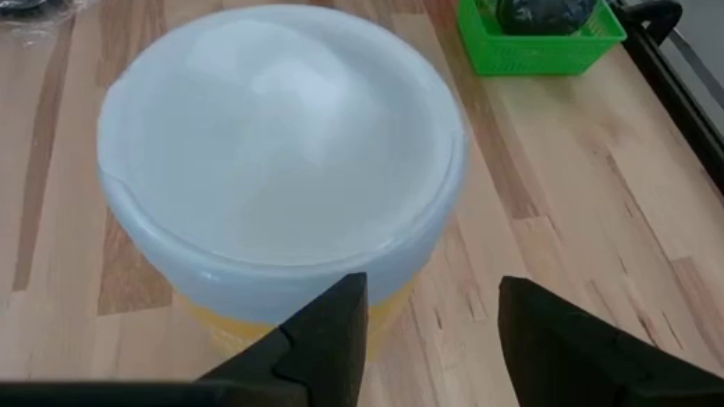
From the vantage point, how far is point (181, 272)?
0.115 metres

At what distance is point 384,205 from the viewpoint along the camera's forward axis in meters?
0.122

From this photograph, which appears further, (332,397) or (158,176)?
(158,176)

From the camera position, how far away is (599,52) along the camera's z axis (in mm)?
446

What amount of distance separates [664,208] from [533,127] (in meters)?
0.140

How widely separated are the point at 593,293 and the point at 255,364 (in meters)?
0.348

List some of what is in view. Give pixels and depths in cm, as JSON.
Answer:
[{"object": "white cup", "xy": [279, 155], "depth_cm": 12.8}]

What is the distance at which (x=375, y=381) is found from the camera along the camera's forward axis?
298 mm

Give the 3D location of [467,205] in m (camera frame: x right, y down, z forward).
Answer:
(0.090, 0.002, 0.378)

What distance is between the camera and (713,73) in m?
1.915

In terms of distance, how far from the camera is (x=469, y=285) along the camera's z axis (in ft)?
1.117

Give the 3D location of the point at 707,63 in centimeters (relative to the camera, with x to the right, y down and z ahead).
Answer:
(157.4, -63.8, 194.8)

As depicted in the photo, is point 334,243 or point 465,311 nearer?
point 334,243

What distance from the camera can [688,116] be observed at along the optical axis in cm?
44.2

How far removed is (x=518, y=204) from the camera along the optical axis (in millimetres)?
384

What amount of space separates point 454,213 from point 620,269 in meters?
0.145

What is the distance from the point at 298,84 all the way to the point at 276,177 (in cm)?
3.5
